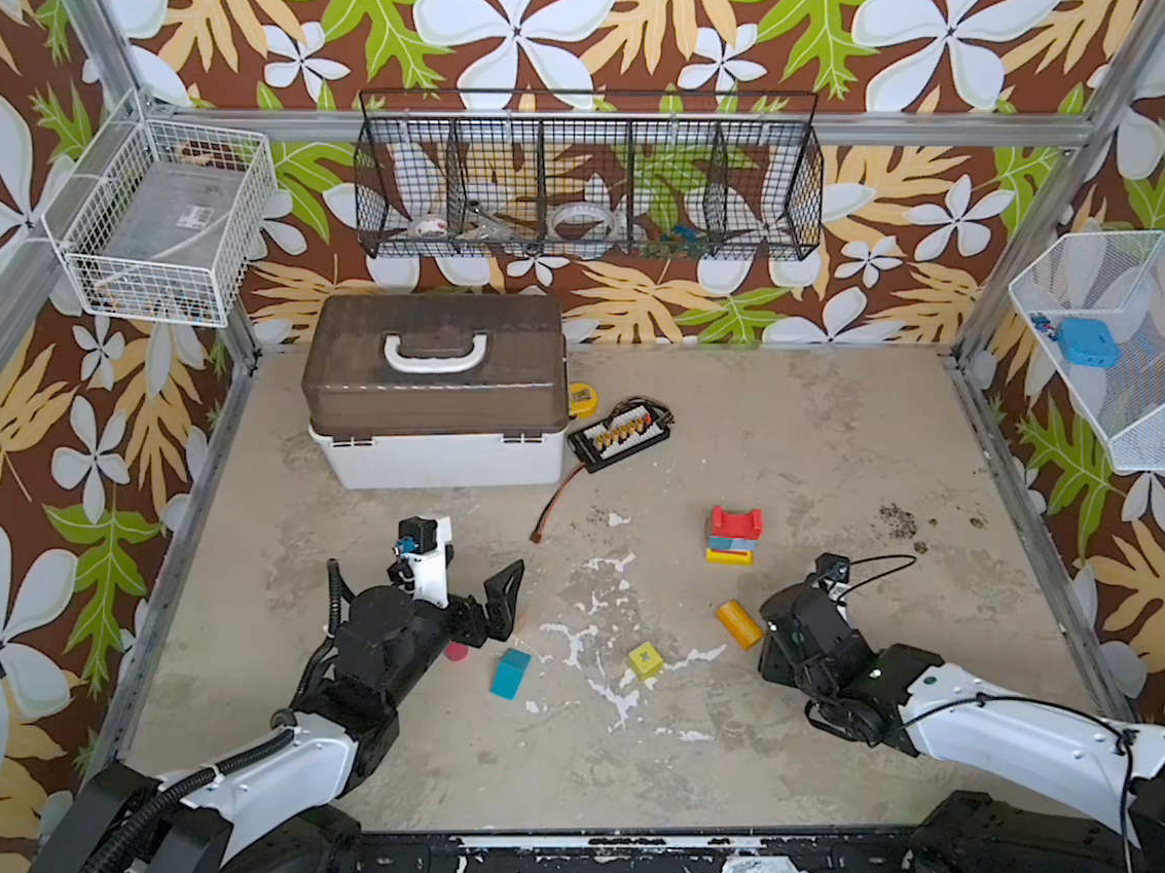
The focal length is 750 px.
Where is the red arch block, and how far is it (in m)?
(723, 522), 0.951 m
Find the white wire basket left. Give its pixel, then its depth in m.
(162, 219), 0.873 m
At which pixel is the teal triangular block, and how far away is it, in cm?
(507, 675), 88.1 cm
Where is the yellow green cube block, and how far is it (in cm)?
(645, 659), 87.6 cm
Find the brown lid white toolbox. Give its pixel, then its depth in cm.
(443, 393), 89.1 cm
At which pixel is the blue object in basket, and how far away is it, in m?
(1088, 341), 0.876 m
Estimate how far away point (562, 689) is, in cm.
88.2
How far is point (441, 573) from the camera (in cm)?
75.3
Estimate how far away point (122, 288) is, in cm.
79.0
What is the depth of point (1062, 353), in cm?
87.6
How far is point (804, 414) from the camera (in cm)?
114.4
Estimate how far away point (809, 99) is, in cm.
91.6
